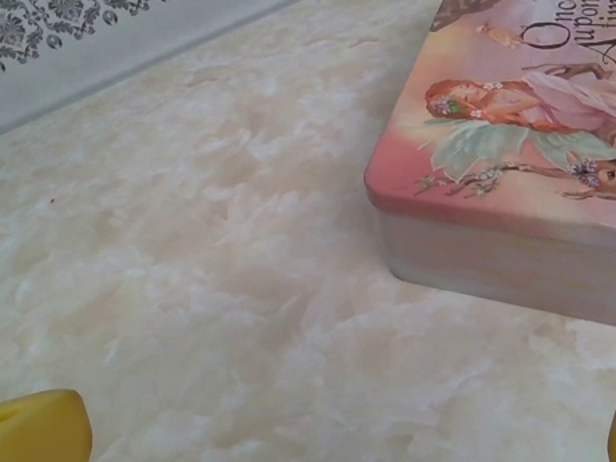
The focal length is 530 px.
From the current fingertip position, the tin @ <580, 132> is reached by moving 11.1 centimeters to the right, 0.4 centimeters up and 17.7 centimeters forward.
